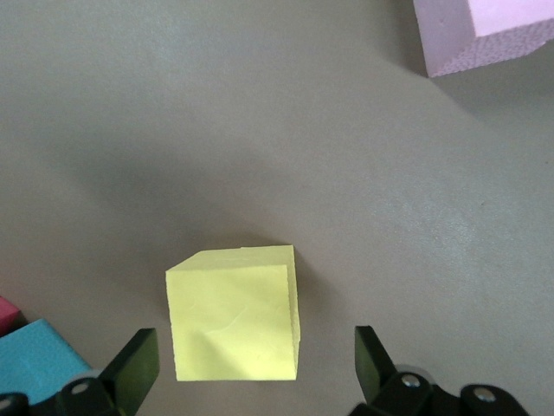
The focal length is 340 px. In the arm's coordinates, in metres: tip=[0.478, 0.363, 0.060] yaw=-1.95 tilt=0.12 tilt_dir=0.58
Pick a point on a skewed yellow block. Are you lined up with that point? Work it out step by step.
Skewed yellow block: at (234, 299)
Where the gripper would land: (258, 326)
Offset right in the picture ≈ -0.012 m
Offset up in the picture ≈ 0.014 m
Picture right, in the arm's axes = (cos(yaw), sin(yaw)) = (cos(-1.95), sin(-1.95)) = (-0.370, -0.929)
Picture up, in the arm's axes = (-sin(yaw), cos(yaw)) = (0.929, -0.370)
Move = offset right × picture right + offset up × picture up = -0.012 × (-0.370, -0.929) + 0.014 × (0.929, -0.370) = (0.017, 0.006) m
Goal = tip + move = (0.478, 0.363) + (0.017, 0.006) = (0.495, 0.369) m
Length of the move = √(0.017² + 0.006²) = 0.018 m
Lined up (within 0.02 m)? 0.018 < 0.02, so yes
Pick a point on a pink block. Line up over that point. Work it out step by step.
Pink block: at (466, 34)
Where the gripper would land: (258, 326)
Offset right in the picture ≈ 0.103 m
Offset up in the picture ≈ 0.142 m
Picture right, in the arm's axes = (cos(yaw), sin(yaw)) = (cos(-1.95), sin(-1.95)) = (-0.370, -0.929)
Picture up, in the arm's axes = (-sin(yaw), cos(yaw)) = (0.929, -0.370)
Move = offset right × picture right + offset up × picture up = 0.103 × (-0.370, -0.929) + 0.142 × (0.929, -0.370) = (0.094, -0.148) m
Goal = tip + move = (0.478, 0.363) + (0.094, -0.148) = (0.572, 0.215) m
Length of the move = √(0.094² + (-0.148)²) = 0.175 m
Already lined up (within 0.02 m)? 0.175 ≥ 0.02, so no
